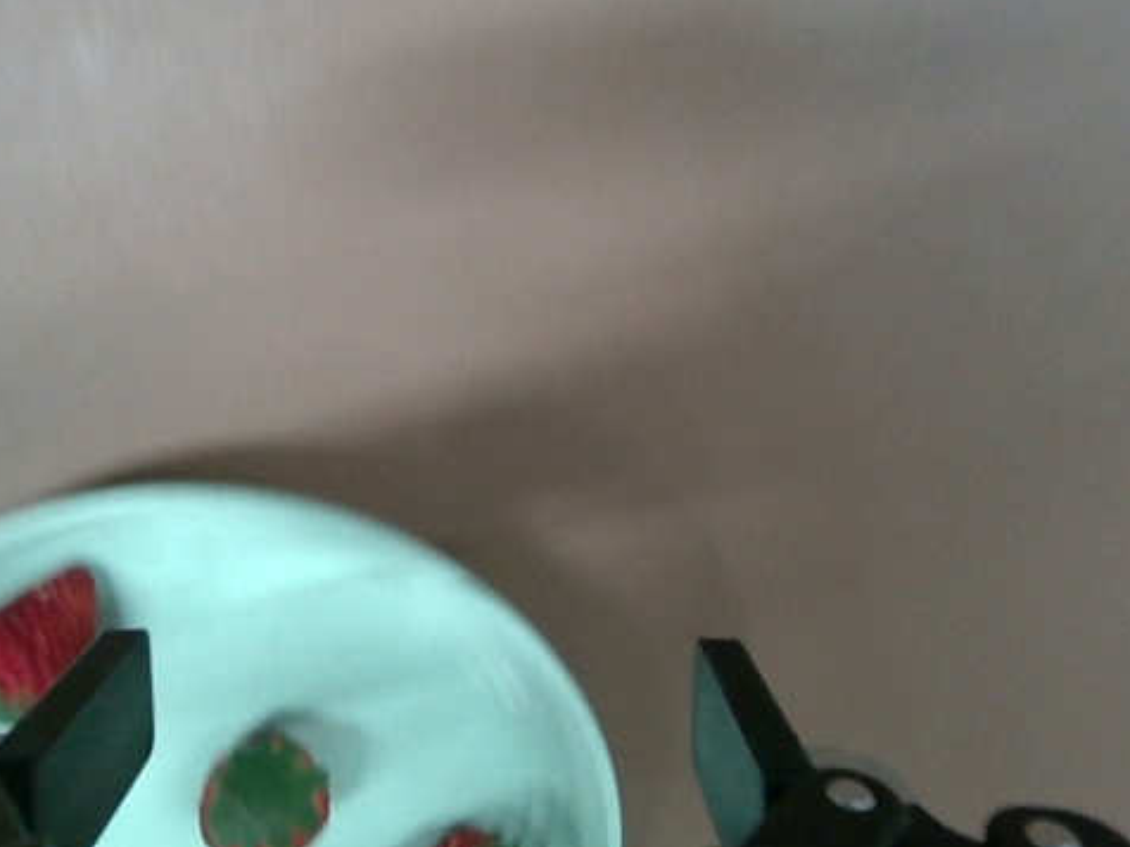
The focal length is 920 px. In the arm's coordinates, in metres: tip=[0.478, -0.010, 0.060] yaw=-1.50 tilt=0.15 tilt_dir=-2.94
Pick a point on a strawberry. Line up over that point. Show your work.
Strawberry: pixel (24, 646)
Going straight down, the gripper lands at: (433, 548)
Error right in the image ≈ -0.094 m
Error up in the image ≈ -0.016 m
Image right, in the arm's axes = (cos(yaw), sin(yaw)) = (cos(-1.50), sin(-1.50)) = (0.071, -0.997)
Image up, in the arm's axes = (-sin(yaw), cos(yaw)) = (0.997, 0.071)
Move = error right × image right + error up × image up = -0.094 × (0.071, -0.997) + (-0.016) × (0.997, 0.071) = (-0.023, 0.093) m
Target = tip + move = (0.478, -0.010) + (-0.023, 0.093) = (0.455, 0.083) m
Length of the move = √((-0.023)² + 0.093²) = 0.096 m
Lined up before moving (within 0.02 m)? 0.096 ≥ 0.02, so no
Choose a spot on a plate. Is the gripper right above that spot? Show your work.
Plate: pixel (293, 615)
Going straight down, the gripper lands at: (433, 548)
Error right in the image ≈ -0.037 m
Error up in the image ≈ -0.022 m
Image right, in the arm's axes = (cos(yaw), sin(yaw)) = (cos(-1.50), sin(-1.50)) = (0.071, -0.997)
Image up, in the arm's axes = (-sin(yaw), cos(yaw)) = (0.997, 0.071)
Move = error right × image right + error up × image up = -0.037 × (0.071, -0.997) + (-0.022) × (0.997, 0.071) = (-0.025, 0.035) m
Target = tip + move = (0.478, -0.010) + (-0.025, 0.035) = (0.453, 0.025) m
Length of the move = √((-0.025)² + 0.035²) = 0.043 m
Lined up (within 0.02 m)? 0.043 ≥ 0.02, so no
